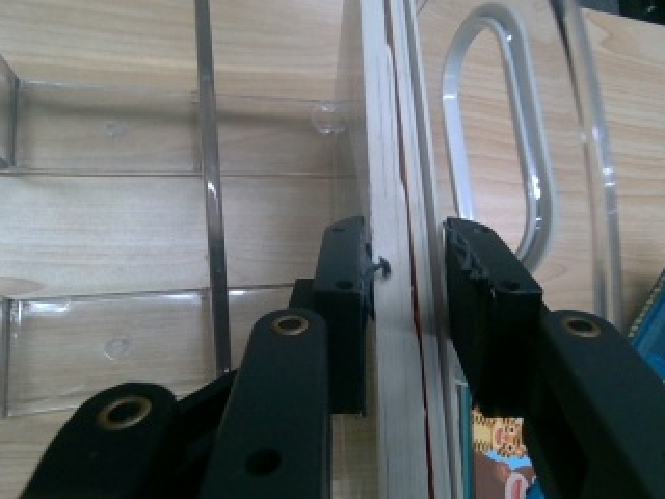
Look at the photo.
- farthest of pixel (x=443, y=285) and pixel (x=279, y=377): Pixel (x=443, y=285)
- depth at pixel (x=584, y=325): 73 mm
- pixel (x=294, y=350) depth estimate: 69 mm
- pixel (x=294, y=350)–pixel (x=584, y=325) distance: 48 mm
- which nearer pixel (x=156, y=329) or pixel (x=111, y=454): Pixel (x=111, y=454)
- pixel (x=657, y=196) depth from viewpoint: 293 mm
